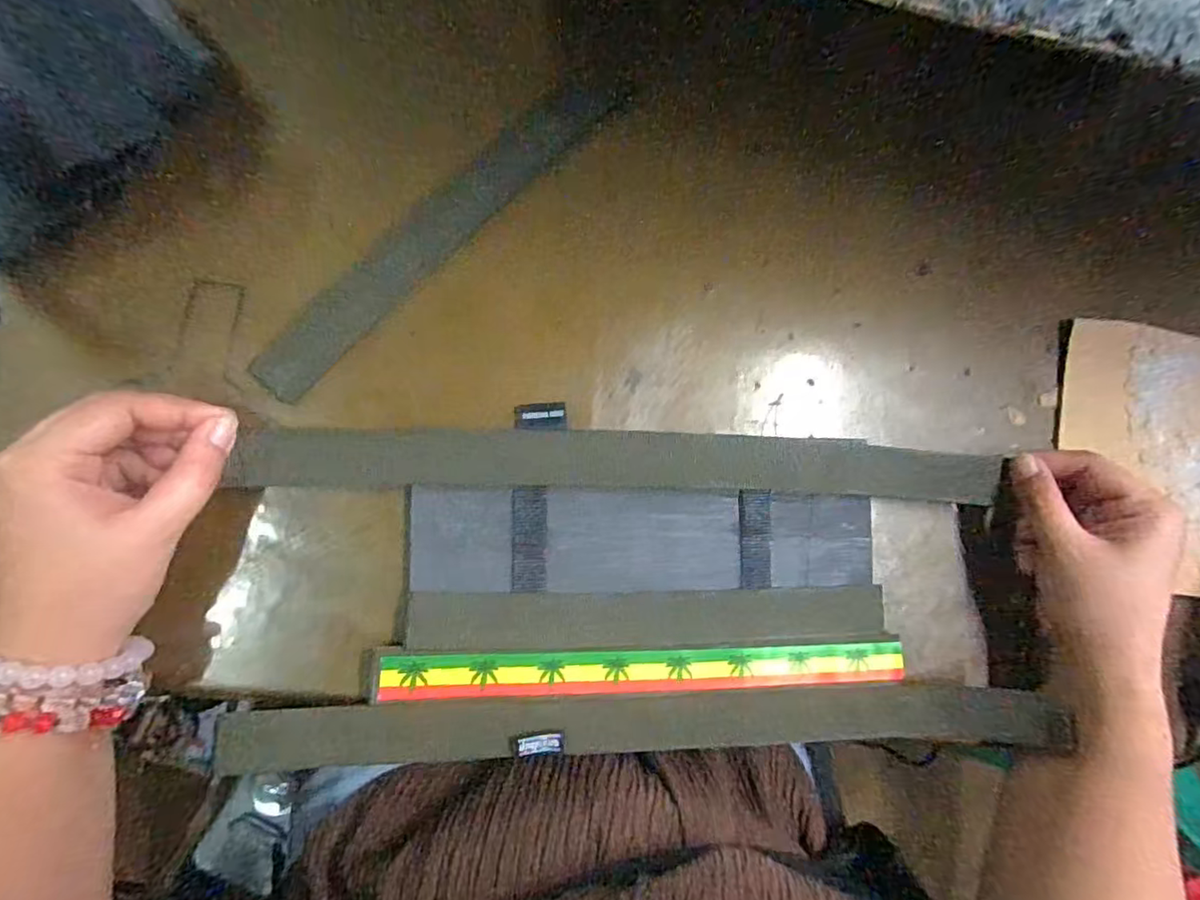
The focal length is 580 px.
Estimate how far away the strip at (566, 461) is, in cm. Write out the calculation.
Edges: (232, 456), (999, 471)
Real span ~ 39.9 cm
Span in the image = sqrt((999 - 232)**2 + (471 - 456)**2) = 767 px
Depth = focal length * real span / span in the image = 580 * 39.9 / 767 = 30.2 cm
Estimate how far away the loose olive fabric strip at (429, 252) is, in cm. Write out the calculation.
Edges: (262, 387), (603, 83)
Real span ~ 23.3 cm
Span in the image = sqrt((603 - 262)**2 + (387 - 83)**2) = 457 px
Depth = focal length * real span / span in the image = 580 * 23.3 / 457 = 29.6 cm
